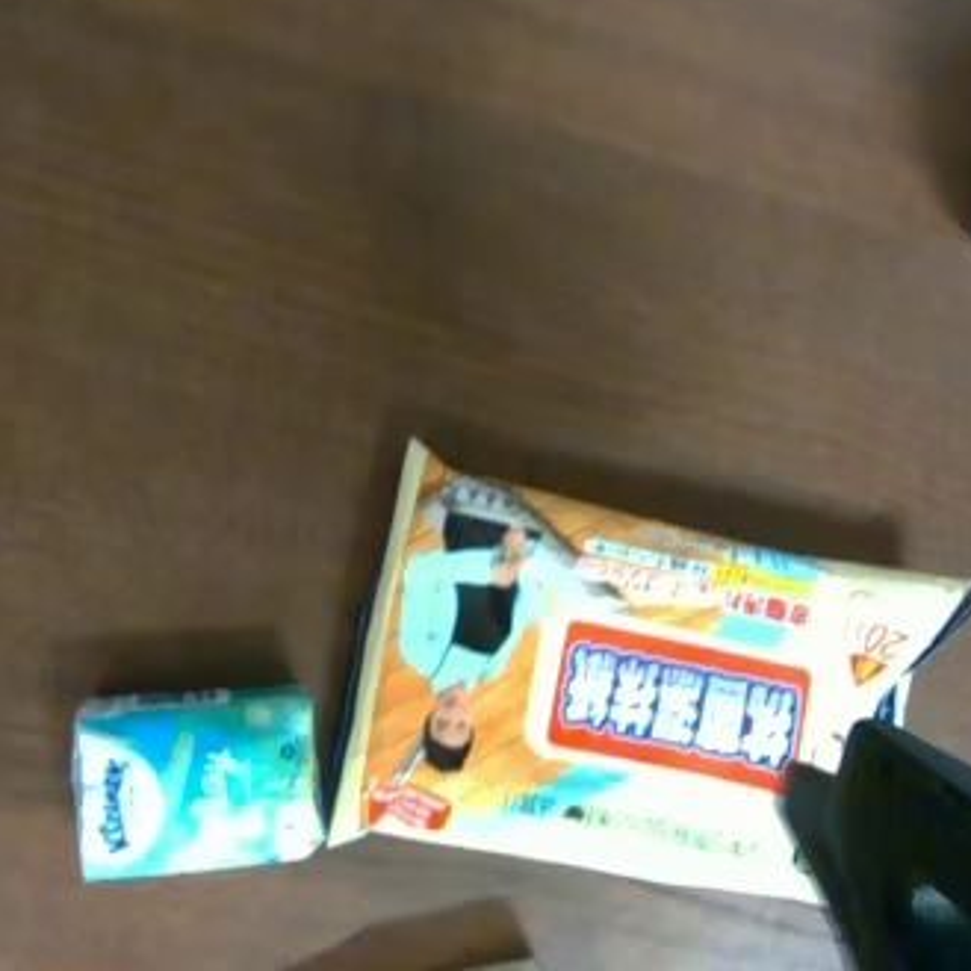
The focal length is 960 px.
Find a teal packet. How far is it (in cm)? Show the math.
Pixel: (196, 762)
Edge pixels: (74, 792), (315, 770)
Span in pixels = sqrt((315 - 74)**2 + (792 - 770)**2) = 242 px
Actual span ~ 7.4 cm
Depth = focal length * actual span / span in pixels = 960 * 7.4 / 242 = 29.4 cm
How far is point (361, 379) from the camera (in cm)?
33.9
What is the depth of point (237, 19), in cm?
33.9
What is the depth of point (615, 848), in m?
0.316
